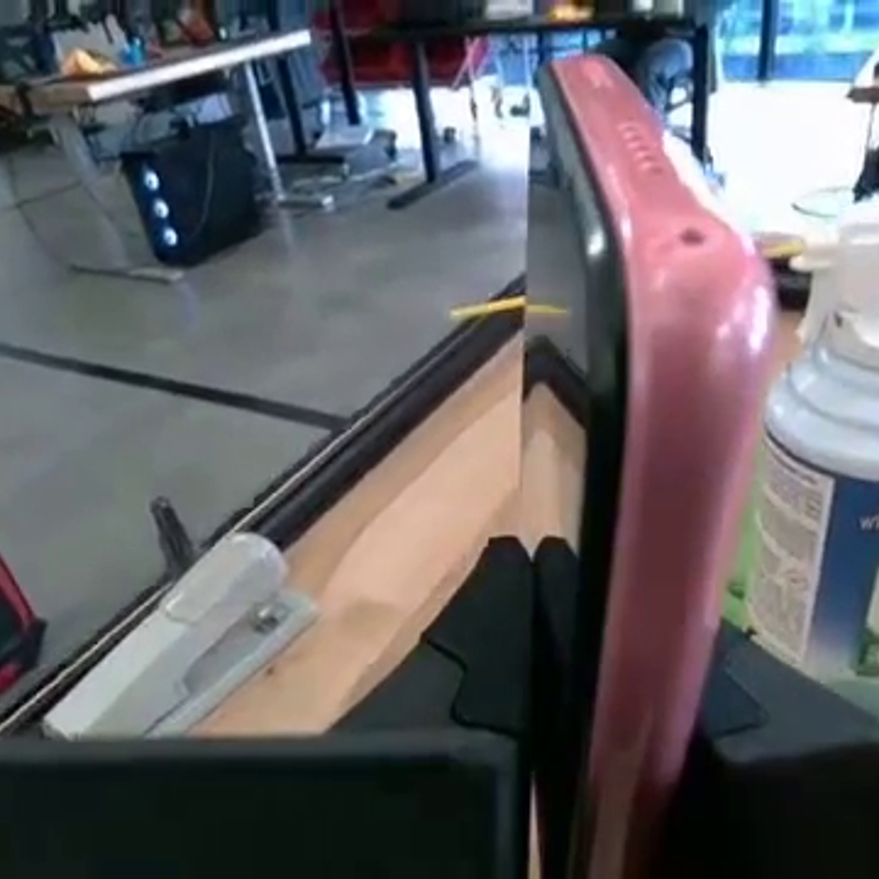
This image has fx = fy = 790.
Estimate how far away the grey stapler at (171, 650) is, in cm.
36.0
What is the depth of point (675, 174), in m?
0.064
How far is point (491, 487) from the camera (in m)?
0.483
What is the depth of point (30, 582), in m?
1.804
